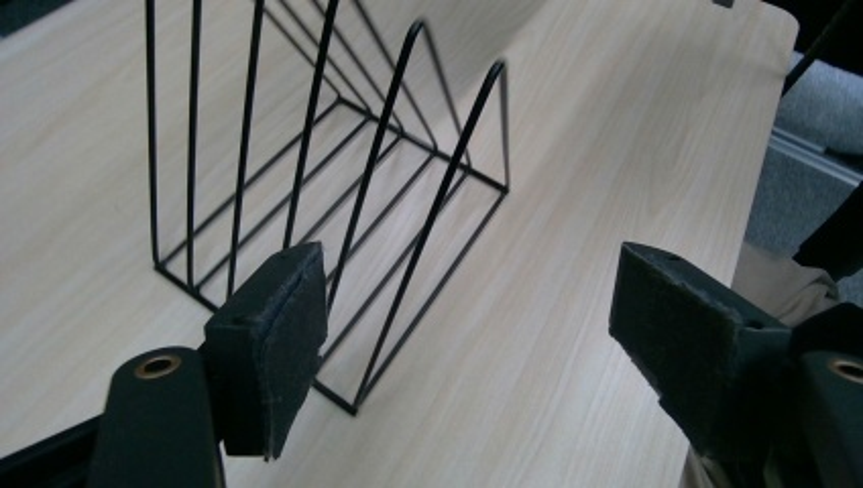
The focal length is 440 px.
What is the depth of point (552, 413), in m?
0.266
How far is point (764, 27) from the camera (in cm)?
46.7
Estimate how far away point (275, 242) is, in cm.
30.4
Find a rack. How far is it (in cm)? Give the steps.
Location: (393, 226)
Opposite edges: (151, 207), (497, 207)
Size in pixels = 497 - 151 = 346 px
True size ~ 24.8 cm
Depth = focal length * true size / size in pixels = 440 * 24.8 / 346 = 31.5 cm
